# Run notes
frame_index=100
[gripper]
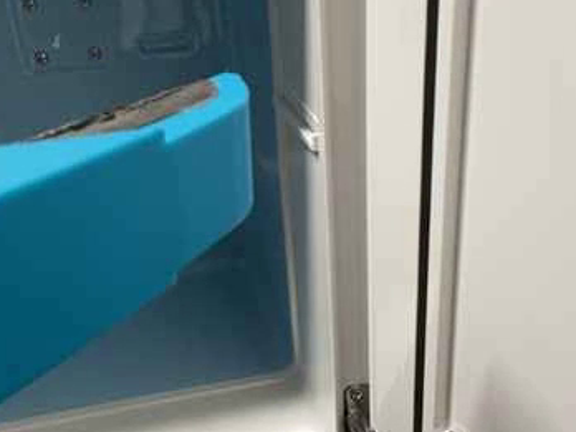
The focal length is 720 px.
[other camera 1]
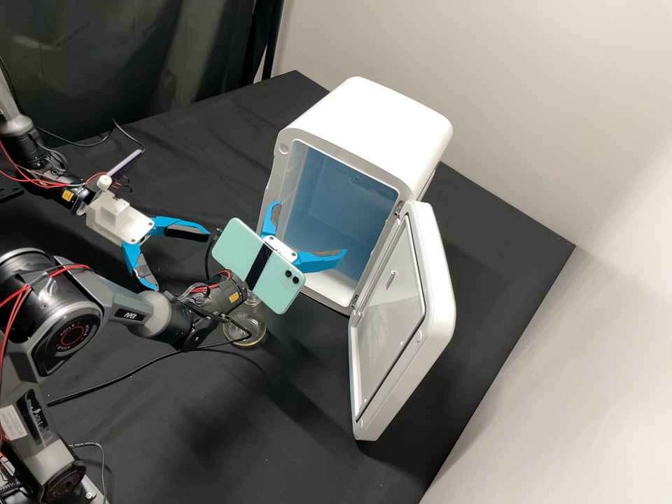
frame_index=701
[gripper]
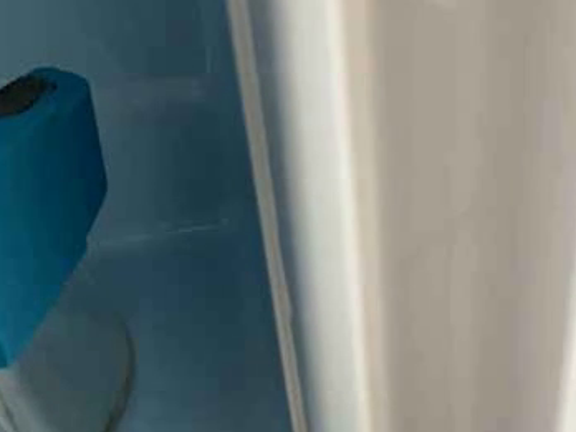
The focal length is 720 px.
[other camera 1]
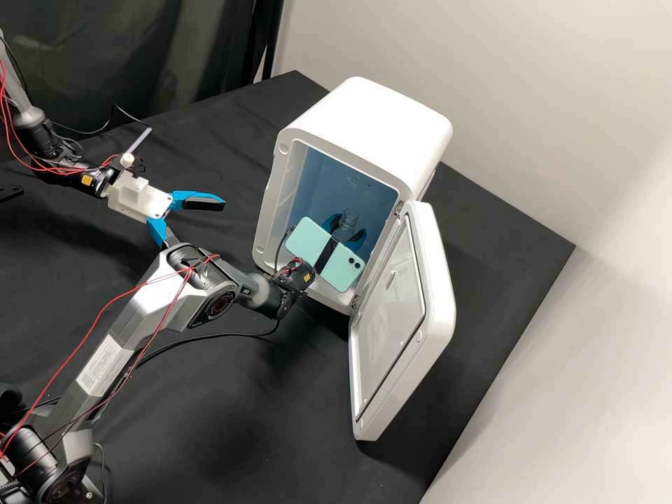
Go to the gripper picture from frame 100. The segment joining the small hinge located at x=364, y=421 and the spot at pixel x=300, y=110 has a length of 13.6 centimetres.
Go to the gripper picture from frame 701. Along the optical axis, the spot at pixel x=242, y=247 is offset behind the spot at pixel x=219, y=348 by 4.2 centimetres.
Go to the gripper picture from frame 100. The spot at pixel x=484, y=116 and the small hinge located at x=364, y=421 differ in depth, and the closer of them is the spot at pixel x=484, y=116.
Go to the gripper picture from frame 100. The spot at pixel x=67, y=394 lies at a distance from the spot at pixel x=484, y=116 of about 27.9 centimetres.
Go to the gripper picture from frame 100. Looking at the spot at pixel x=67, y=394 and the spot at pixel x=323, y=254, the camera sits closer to the spot at pixel x=323, y=254.
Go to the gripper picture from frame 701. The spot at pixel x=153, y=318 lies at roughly 23.2 centimetres from the camera.
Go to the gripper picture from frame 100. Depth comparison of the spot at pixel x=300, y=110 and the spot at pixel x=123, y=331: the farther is the spot at pixel x=123, y=331.
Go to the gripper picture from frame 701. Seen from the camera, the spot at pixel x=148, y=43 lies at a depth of 24.3 centimetres.
